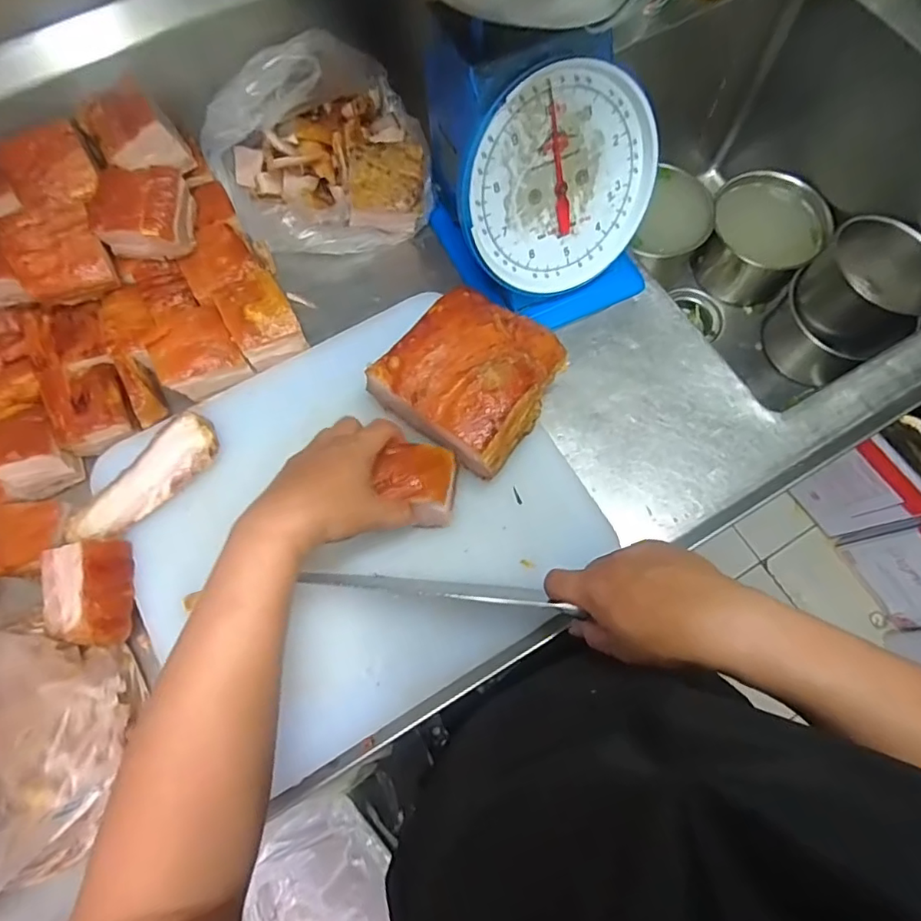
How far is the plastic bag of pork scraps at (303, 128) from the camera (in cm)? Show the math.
Endpoints: (200, 142), (427, 142)
Actual span ≈ 25.0 cm
Span in pixels = 427 − 200 = 227 px
Focal length ≈ 550 px
Depth = focal length × actual span / span in pixels = 550 × 25.0 / 227 = 60.6 cm
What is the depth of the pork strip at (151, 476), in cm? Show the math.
Endpoints: (76, 542), (203, 415)
Actual span ≈ 16.1 cm
Span in pixels = √((203 − 76)² + (542 − 415)²) = 180 px
Depth = focal length × actual span / span in pixels = 550 × 16.1 / 180 = 49.2 cm
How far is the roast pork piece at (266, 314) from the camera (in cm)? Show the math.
Endpoints: (241, 282), (280, 361)
Actual span ≈ 9.0 cm
Span in pixels = √((280 − 241)² + (361 − 282)²) = 88 px
Depth = focal length × actual span / span in pixels = 550 × 9.0 / 88 = 56.2 cm
